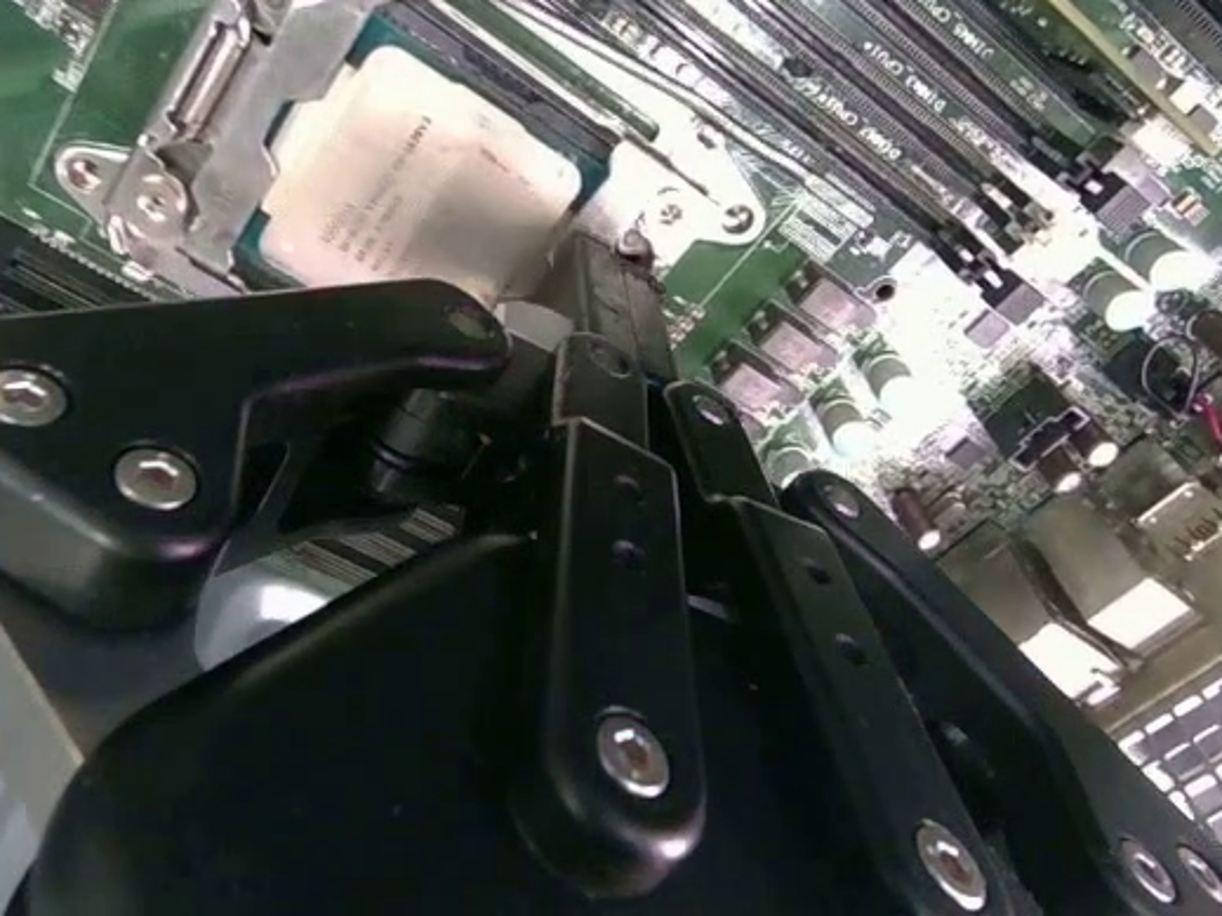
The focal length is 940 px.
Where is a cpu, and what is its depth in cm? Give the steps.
Pixel: (413, 175)
Edge pixels: (288, 128), (532, 274)
Apparent span = √((532 − 288)² + (274 − 128)²) = 284 px
True span ≈ 4.5 cm
Distance = focal length × true span ÷ apparent span = 940 × 4.5 ÷ 284 = 14.9 cm
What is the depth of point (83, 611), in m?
0.069
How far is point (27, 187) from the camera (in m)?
0.156
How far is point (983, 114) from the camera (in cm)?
15.0
